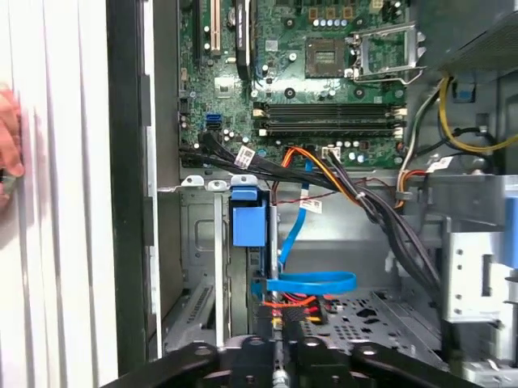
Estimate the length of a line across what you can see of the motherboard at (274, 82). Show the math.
True size ≈ 24.4 cm
Edge pixels: (180, 82), (404, 84)
Apparent size = √((404 − 180)² + (84 − 82)²) = 224 px
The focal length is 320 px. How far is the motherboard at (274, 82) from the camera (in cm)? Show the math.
Distance = focal length × true size / apparent size = 320 × 24.4 / 224 = 34.9 cm
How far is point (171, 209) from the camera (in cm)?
32.9
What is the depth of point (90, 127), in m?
0.373
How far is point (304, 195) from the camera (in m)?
0.309
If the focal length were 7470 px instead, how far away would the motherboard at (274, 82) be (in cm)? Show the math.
Distance = focal length × true size / apparent size = 7470 × 24.4 / 224 = 813.7 cm
